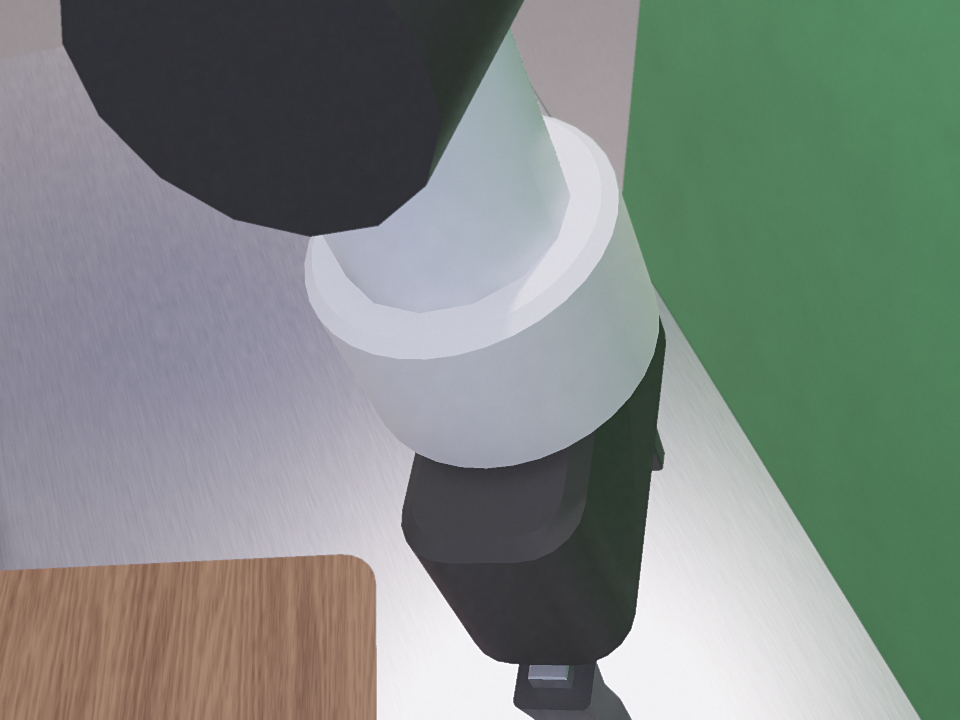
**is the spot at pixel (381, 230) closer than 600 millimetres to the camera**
yes

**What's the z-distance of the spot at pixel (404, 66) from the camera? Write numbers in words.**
two hundred twenty-two millimetres

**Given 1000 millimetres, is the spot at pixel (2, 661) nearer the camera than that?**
yes

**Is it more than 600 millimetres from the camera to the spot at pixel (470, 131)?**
no

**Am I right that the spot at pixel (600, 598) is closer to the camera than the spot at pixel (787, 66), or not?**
yes

